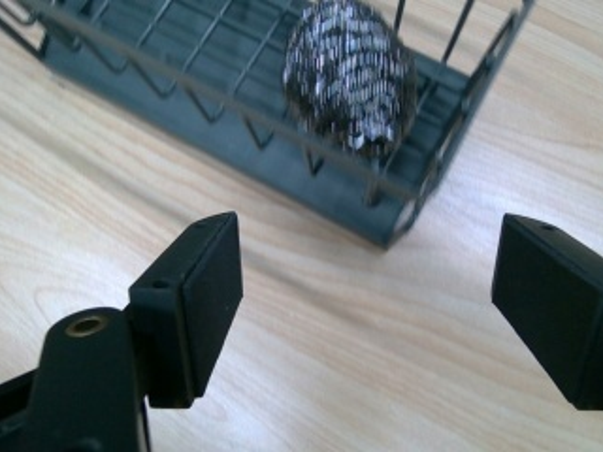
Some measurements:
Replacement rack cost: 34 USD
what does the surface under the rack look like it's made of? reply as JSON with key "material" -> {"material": "light wood or wood-effect laminate"}
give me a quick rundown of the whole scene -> A dark open rack sits on a pale tabletop near the top of the view, with a round, shiny, dark textured ball inside it. Two black gripper fingers come in from the left and right edges, with nothing held between them.
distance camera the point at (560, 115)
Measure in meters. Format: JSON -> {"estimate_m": 0.227}
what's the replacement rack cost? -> The replacement rack costs 34 USD.
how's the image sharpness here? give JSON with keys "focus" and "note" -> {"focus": "slightly soft", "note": "fine detail is a bit blurry, but the main shapes are easy to make out"}
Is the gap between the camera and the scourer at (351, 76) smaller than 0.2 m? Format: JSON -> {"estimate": true}
